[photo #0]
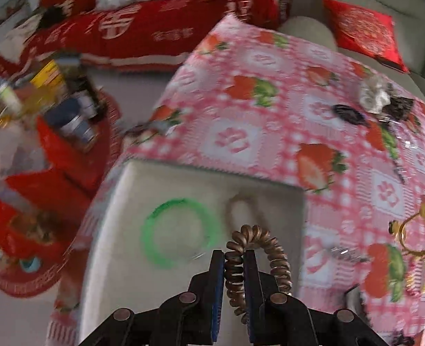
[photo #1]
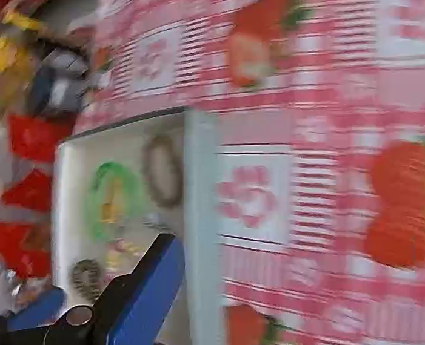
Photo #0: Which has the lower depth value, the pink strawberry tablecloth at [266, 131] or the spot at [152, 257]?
The spot at [152, 257]

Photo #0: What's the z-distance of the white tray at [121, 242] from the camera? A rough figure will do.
22 cm

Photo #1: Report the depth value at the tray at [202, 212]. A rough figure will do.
26 cm

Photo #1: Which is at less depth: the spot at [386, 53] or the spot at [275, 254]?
The spot at [386, 53]

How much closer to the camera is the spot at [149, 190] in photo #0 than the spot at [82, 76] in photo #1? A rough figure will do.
54 cm

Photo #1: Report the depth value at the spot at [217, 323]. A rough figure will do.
26 cm

